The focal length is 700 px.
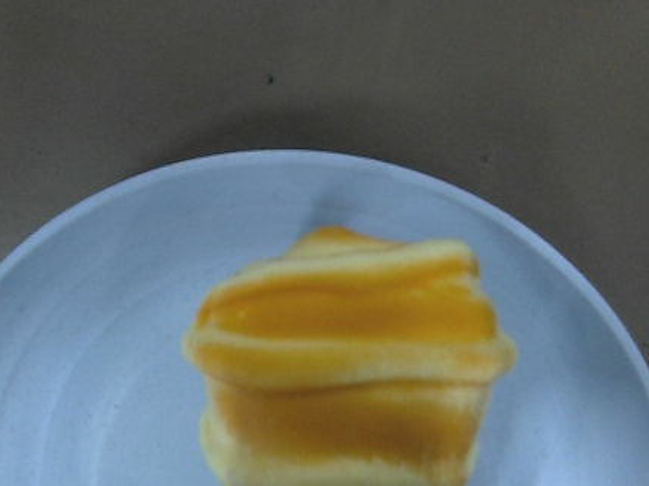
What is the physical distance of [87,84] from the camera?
0.616 feet

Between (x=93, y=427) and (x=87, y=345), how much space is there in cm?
2.5

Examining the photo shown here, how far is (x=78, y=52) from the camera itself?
187 millimetres

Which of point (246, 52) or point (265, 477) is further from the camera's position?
point (246, 52)

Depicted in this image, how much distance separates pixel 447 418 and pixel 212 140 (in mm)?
96

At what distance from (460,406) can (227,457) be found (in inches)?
1.93

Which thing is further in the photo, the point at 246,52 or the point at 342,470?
the point at 246,52

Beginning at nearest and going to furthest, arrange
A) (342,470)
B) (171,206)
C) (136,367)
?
(342,470) < (171,206) < (136,367)

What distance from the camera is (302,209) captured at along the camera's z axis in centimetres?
17.9

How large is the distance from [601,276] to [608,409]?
0.035m

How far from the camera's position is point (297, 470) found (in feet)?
0.443

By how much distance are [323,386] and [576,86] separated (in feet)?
0.348

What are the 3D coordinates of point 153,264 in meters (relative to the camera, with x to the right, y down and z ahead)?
(-0.045, 0.006, 0.184)

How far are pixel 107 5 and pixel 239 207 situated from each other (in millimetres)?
64

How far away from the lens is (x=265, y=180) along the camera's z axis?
171 millimetres

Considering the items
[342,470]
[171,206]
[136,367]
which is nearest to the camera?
[342,470]

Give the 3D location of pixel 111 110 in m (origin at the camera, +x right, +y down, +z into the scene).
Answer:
(-0.057, -0.035, 0.189)

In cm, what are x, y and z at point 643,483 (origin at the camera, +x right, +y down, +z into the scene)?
(8.2, 6.2, 18.0)

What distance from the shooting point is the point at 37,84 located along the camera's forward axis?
188 millimetres

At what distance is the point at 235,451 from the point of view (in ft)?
0.462

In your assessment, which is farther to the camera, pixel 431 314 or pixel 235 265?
pixel 235 265

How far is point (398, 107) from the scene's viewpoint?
187 millimetres

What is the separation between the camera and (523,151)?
7.42 inches
